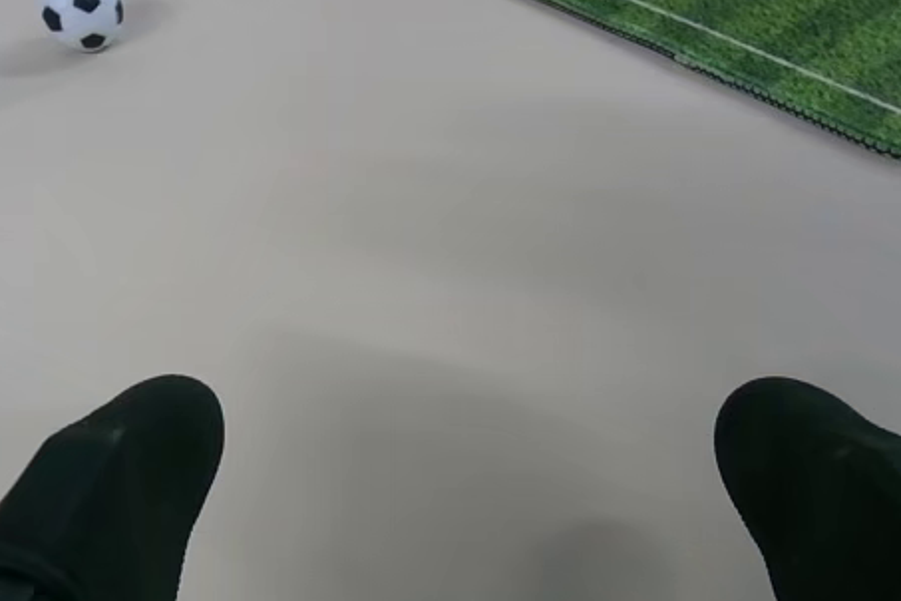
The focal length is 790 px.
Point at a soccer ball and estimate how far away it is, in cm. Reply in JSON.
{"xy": [82, 8], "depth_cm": 23.9}
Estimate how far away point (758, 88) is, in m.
0.183
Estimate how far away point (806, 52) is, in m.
0.191
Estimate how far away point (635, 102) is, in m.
0.184
